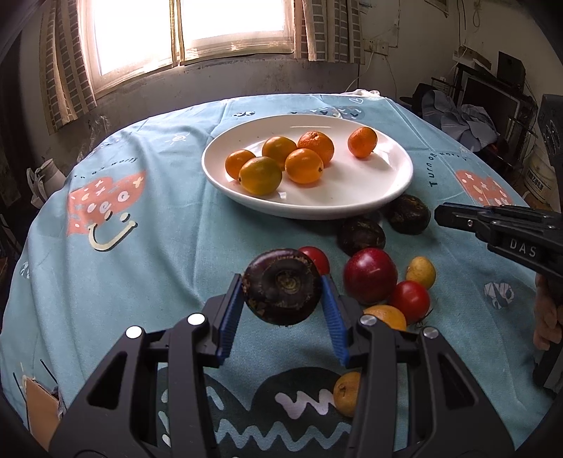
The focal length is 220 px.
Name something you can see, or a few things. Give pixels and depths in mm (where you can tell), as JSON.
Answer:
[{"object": "orange fruit", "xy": [385, 315]}, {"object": "small yellow fruit", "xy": [421, 271], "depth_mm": 137}, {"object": "table", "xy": [158, 246], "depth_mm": 176}, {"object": "white plate", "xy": [352, 200]}, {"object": "dark water chestnut", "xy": [282, 285]}, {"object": "large dark-red fruit", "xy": [370, 275], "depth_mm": 127}]

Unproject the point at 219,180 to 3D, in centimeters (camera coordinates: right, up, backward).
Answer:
(-6.4, 4.4, -21.4)

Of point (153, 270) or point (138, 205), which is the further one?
point (138, 205)

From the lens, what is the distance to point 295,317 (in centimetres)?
10.3

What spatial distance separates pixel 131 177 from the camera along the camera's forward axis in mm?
252

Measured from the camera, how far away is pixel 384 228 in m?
0.19

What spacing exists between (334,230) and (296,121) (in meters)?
0.23

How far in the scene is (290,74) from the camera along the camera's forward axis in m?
0.88

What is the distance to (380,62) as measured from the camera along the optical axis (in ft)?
2.85

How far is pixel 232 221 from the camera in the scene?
200mm

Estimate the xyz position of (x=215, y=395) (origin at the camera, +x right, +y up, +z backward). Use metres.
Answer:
(-0.041, -0.105, -0.097)

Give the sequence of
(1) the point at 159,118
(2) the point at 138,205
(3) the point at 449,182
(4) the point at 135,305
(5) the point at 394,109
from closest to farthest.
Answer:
(4) the point at 135,305 → (2) the point at 138,205 → (3) the point at 449,182 → (5) the point at 394,109 → (1) the point at 159,118

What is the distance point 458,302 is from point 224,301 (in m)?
0.18

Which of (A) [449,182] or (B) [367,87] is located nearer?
(A) [449,182]

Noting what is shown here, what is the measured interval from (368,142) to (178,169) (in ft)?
0.83

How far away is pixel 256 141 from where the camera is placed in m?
0.31

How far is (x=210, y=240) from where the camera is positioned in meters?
0.18

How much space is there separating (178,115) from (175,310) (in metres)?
0.53
